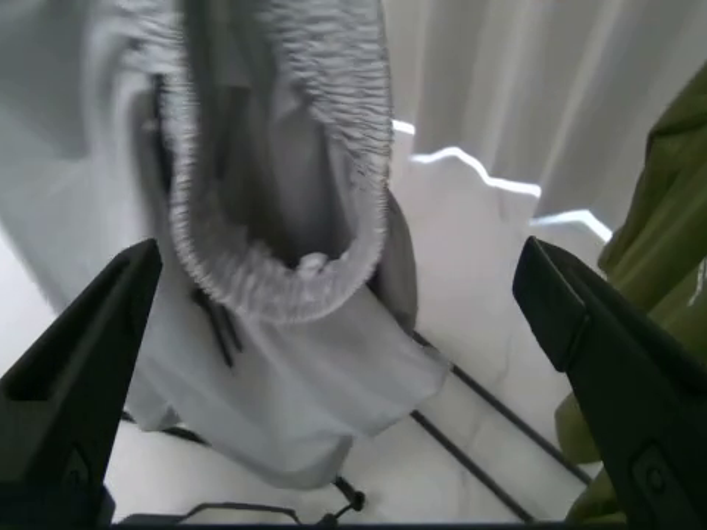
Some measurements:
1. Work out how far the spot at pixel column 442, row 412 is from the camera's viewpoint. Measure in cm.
109.2 centimeters
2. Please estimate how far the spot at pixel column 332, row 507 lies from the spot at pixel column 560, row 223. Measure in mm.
941 millimeters
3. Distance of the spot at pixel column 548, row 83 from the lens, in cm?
117.0 centimeters
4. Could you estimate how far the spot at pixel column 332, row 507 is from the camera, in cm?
97.5 centimeters
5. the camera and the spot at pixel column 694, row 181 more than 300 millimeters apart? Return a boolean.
true
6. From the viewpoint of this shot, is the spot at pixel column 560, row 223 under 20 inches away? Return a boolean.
false
